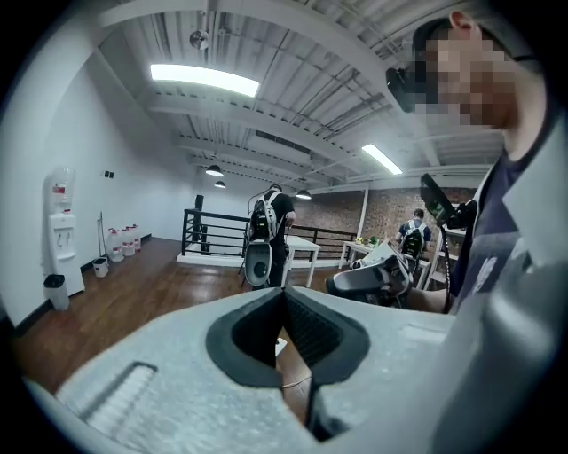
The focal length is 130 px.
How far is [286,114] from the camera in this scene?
2064mm

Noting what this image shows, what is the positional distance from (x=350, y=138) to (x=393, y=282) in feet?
10.18

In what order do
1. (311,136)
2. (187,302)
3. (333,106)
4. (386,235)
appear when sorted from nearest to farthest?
(187,302), (333,106), (311,136), (386,235)

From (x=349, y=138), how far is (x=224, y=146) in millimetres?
3336

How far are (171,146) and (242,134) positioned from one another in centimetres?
205.1

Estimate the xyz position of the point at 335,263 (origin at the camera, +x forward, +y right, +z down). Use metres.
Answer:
(3.432, 1.417, 1.130)

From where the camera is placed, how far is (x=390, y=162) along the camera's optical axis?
181.6 cm

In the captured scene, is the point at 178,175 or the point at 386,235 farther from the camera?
the point at 178,175

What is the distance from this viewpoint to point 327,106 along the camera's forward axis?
1.67 m

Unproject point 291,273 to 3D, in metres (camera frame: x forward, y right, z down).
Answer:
(2.679, 0.179, 1.065)

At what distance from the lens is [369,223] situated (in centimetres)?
343.9

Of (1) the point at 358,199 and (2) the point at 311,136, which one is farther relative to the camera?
(1) the point at 358,199

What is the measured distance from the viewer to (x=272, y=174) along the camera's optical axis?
4743mm

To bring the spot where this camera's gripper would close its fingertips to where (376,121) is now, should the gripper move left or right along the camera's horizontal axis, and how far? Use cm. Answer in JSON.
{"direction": "right", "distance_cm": 152.7}

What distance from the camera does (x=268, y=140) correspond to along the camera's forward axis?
2.56m

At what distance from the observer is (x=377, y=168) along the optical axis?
10.299ft

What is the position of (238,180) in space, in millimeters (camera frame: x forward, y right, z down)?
(4434, -1550, -1462)

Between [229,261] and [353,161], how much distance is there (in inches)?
144.65

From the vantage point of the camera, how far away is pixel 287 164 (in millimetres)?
4202

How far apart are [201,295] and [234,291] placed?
17.74 inches

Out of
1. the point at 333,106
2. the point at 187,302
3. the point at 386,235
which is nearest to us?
the point at 187,302

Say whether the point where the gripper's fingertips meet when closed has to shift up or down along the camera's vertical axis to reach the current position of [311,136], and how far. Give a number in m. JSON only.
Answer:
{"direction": "up", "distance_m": 1.846}

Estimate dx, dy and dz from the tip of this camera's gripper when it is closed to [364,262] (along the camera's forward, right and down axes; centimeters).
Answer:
(11.4, 14.4, 2.1)

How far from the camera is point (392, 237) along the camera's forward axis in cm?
281.2

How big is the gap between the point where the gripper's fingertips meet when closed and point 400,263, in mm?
188

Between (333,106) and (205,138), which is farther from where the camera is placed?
(205,138)

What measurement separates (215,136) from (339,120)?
122.54 inches
